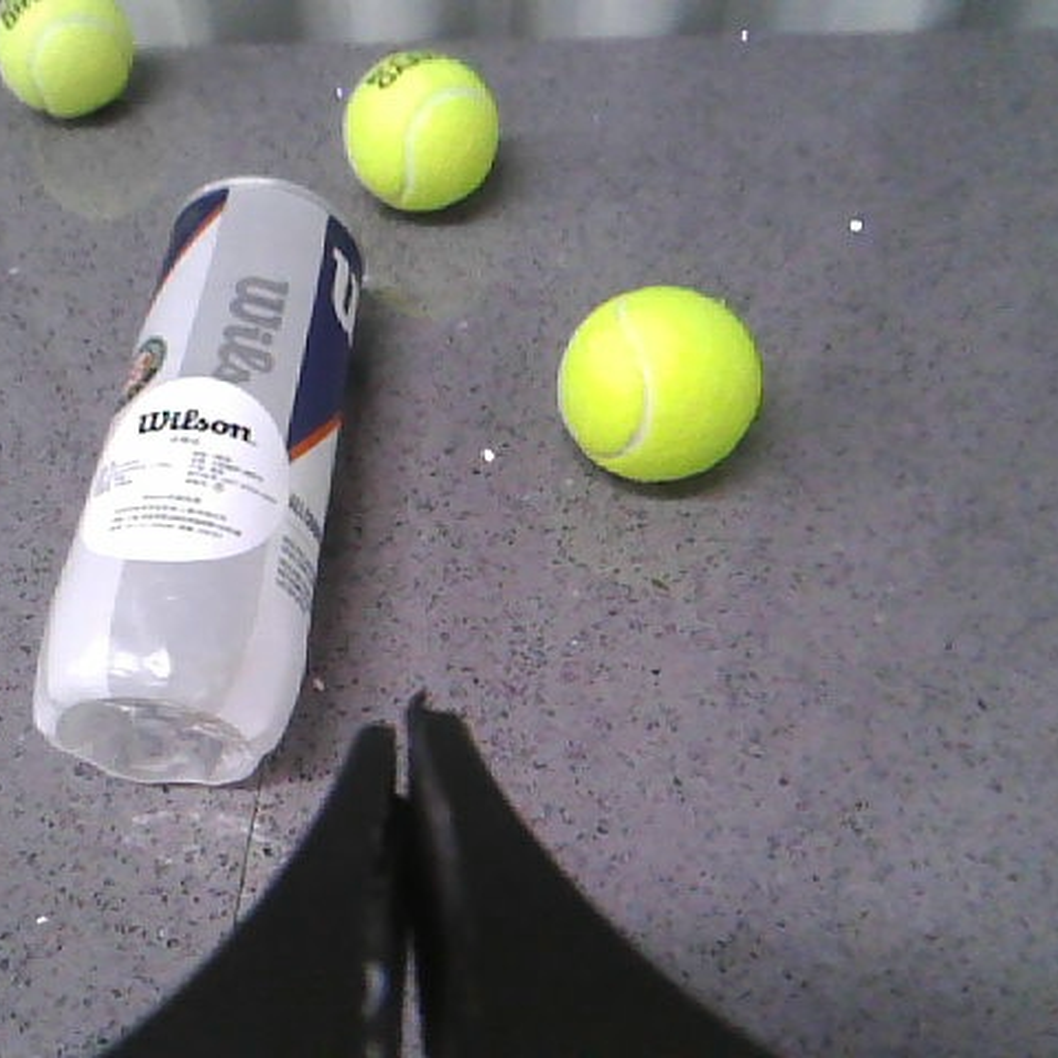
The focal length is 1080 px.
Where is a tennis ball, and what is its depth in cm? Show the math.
Position in the image: (657, 373)
Endpoints: (558, 384), (761, 384)
Span in pixels = 761 - 558 = 203 px
Real span ≈ 6.6 cm
Distance from the camera = focal length × real span / span in pixels = 1080 × 6.6 / 203 = 35.1 cm
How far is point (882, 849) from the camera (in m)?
0.30
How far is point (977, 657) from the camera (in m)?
0.33
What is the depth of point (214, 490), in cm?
30.8
